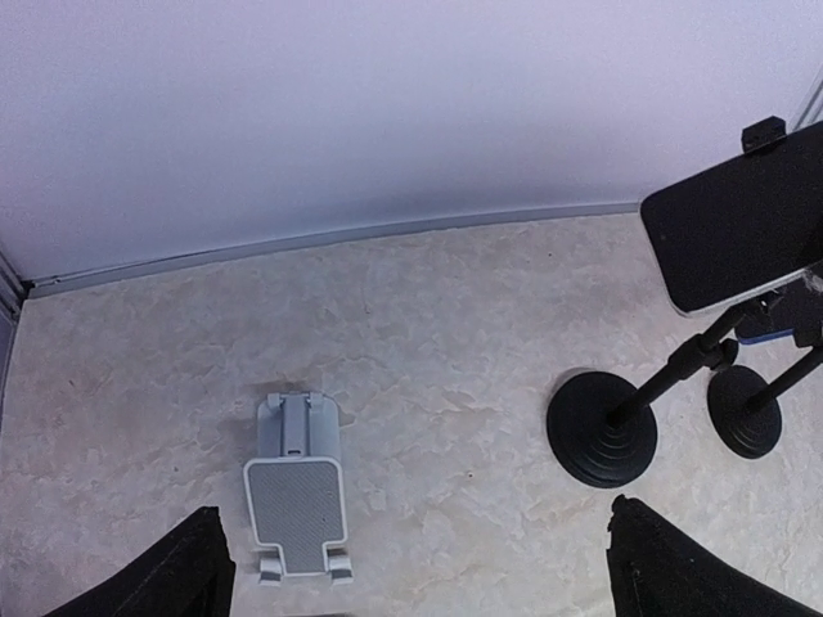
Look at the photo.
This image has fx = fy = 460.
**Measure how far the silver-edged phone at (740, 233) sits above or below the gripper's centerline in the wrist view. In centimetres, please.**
up by 4.4 cm

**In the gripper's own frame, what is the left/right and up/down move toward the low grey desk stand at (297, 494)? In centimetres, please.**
left by 7.6 cm and down by 14.4 cm

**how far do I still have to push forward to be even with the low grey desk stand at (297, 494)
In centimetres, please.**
roughly 13.3 cm

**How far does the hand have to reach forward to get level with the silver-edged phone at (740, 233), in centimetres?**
roughly 10.4 cm

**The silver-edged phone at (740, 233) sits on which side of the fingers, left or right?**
right

